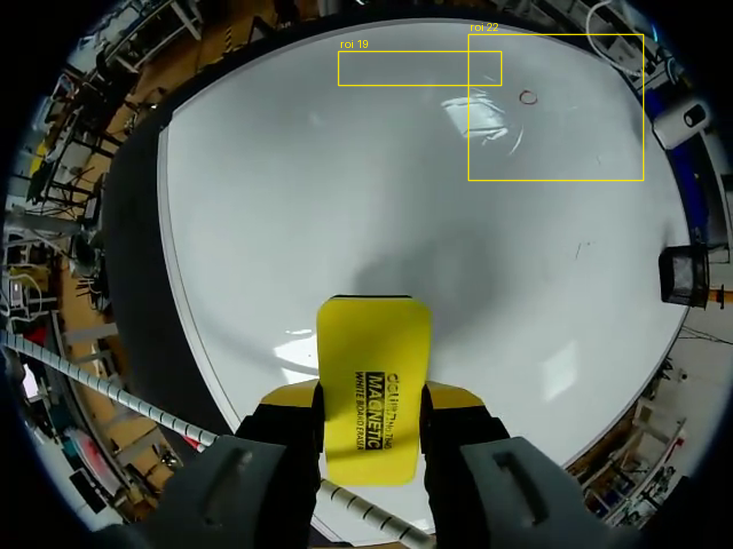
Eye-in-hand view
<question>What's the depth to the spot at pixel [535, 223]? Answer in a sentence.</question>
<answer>The distance from the camera to the spot at pixel [535, 223] is 6.1 in.</answer>
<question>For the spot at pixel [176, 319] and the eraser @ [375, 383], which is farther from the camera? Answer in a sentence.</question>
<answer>Comparing the eraser @ [375, 383] and the spot at pixel [176, 319], the more distant object is the spot at pixel [176, 319].</answer>
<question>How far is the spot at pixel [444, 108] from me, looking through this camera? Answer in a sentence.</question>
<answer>Measured from the camera, the spot at pixel [444, 108] is 6.1 in away.</answer>
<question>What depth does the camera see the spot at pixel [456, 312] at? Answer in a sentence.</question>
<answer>The estimated depth of the spot at pixel [456, 312] from the camera is 6.2 in.</answer>
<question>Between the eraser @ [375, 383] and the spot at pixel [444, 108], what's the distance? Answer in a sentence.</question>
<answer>A string stretched from the eraser @ [375, 383] to the spot at pixel [444, 108] would measure 8.0 in.</answer>
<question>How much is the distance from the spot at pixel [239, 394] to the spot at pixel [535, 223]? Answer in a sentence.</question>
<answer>A string stretched from the spot at pixel [239, 394] to the spot at pixel [535, 223] would measure 10.8 in.</answer>
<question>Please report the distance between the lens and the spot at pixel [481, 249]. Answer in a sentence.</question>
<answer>The distance from the camera to the spot at pixel [481, 249] is 6.2 in.</answer>
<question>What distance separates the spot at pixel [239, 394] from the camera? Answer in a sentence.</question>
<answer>In this image, the depth of the spot at pixel [239, 394] is roughly 6.3 in.</answer>
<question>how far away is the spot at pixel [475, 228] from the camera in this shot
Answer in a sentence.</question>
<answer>The spot at pixel [475, 228] sits 6.2 in from the camera.</answer>
